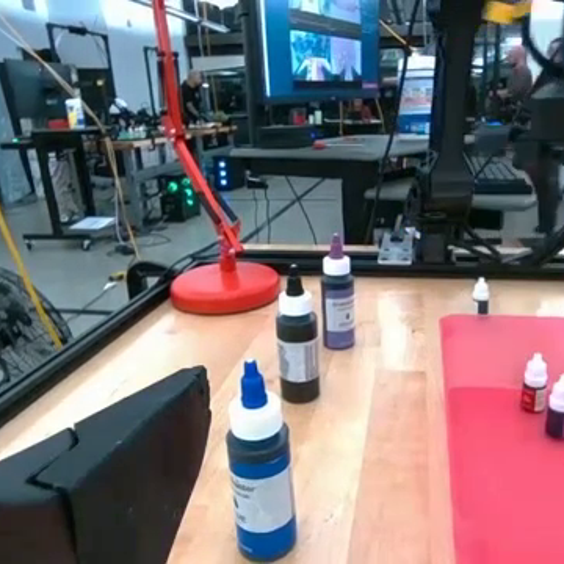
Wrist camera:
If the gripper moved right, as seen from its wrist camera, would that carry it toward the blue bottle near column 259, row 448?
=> no
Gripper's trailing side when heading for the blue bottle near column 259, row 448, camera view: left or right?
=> right
